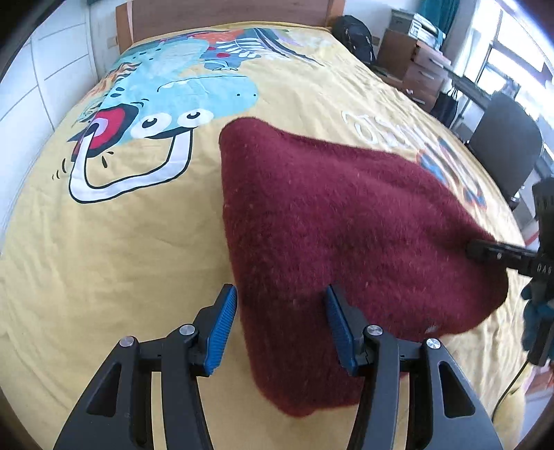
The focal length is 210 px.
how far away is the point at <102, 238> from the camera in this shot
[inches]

7.1 inches

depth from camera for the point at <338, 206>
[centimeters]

16.0 centimeters

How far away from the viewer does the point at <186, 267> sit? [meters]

0.180 meters

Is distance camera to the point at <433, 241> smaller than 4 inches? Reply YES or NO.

NO

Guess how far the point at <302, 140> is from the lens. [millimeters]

210 millimeters

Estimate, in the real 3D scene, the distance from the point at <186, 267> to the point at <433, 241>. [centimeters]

23.8 centimeters

